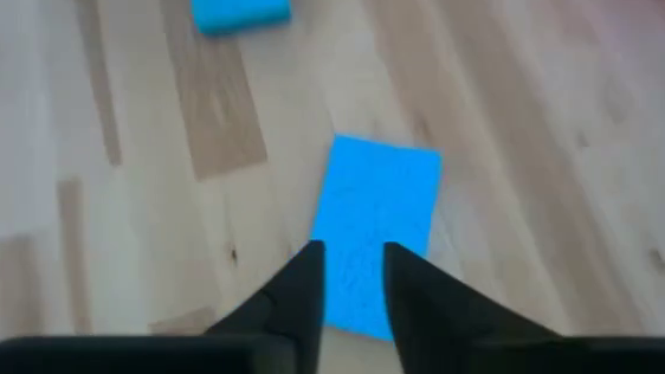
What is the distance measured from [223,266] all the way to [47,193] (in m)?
0.129

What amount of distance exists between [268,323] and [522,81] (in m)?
0.239

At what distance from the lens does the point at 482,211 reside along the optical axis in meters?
0.222

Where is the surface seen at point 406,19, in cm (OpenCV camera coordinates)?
(4.9, -11.2, 25.8)

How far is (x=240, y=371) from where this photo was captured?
1.36 inches

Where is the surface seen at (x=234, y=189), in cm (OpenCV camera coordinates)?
(-6.0, 0.2, 23.2)

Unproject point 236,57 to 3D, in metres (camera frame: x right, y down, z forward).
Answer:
(-0.066, -0.088, 0.257)

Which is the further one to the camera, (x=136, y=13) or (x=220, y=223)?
(x=136, y=13)

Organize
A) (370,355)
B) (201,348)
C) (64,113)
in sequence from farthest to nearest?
(64,113) > (370,355) > (201,348)

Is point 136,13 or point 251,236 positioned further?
point 136,13

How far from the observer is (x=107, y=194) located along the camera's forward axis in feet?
0.773

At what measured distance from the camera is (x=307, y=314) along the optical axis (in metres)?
0.065

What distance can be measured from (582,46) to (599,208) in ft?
0.341

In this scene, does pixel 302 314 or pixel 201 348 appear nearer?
pixel 201 348

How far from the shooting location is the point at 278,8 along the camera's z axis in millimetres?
249

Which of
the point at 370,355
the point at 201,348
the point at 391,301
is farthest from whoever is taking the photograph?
the point at 370,355

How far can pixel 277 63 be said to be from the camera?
25.4 cm

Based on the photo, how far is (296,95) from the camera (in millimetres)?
247

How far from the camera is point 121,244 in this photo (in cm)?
22.7

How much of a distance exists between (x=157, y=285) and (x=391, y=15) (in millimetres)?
227

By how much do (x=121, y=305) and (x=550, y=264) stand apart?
0.246m

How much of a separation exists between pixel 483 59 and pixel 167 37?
0.703ft

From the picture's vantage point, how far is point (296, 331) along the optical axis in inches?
2.31
